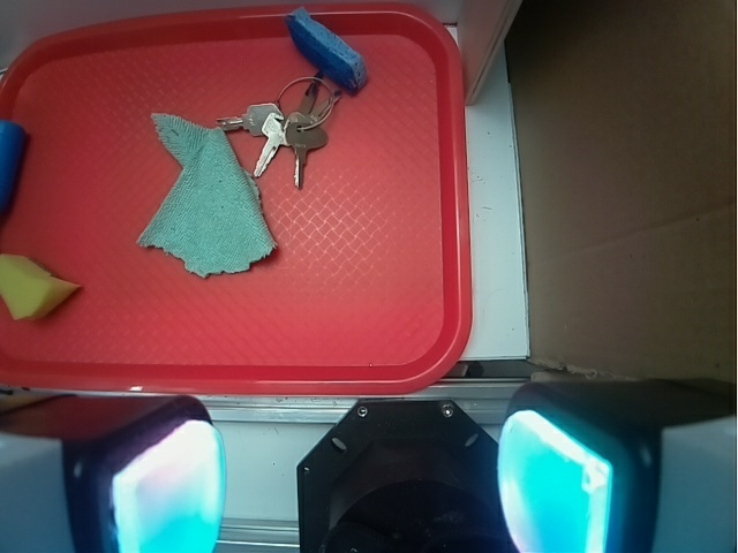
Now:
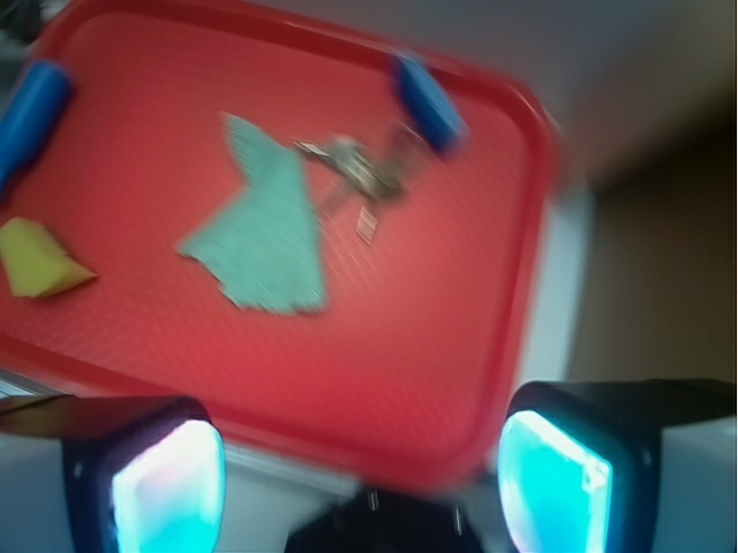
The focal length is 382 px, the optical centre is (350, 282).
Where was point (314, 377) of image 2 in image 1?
[285, 320]
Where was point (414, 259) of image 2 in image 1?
[349, 190]
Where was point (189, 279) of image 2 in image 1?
[157, 266]
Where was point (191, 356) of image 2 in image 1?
[175, 331]
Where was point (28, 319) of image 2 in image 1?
[36, 340]
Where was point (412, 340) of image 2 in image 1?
[366, 264]
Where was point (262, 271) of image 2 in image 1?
[215, 240]
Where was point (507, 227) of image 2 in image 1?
[429, 135]
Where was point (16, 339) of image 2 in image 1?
[30, 360]
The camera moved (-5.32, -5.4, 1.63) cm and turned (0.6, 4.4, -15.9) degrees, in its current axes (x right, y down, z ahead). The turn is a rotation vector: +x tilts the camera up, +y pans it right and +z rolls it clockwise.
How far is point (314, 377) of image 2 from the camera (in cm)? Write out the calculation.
Match in image 1: (285, 320)
Lens distortion: small
Corrected for the turn = (285, 320) rotated by (-0.6, -4.4, 15.9) degrees = (246, 301)
Disparity in y = 301 - 377 = -76 px
Pixels from centre = 301 - 282 = 19 px
Depth = (focal length * move down - pixels from centre * move ahead) / disparity = (382 * (-5.4) - 19 * 1.63) / (-76) = (-2062.8 - 30.97) / (-76) = -2093.77 / (-76) = 27.5 cm
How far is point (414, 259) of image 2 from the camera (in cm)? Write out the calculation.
Match in image 1: (349, 190)
Lens distortion: small
Corrected for the turn = (349, 190) rotated by (-0.6, -4.4, 15.9) degrees = (345, 193)
Disparity in x = 345 - 414 = -69 px
Pixels from centre = 345 - 350 = -5 px
Depth = (focal length * move right - pixels from centre * move ahead) / disparity = (382 * (-5.32) - (-5) * 1.63) / (-69) = (-2032.24 - (-8.15)) / (-69) = -2024.09 / (-69) = 29.3 cm
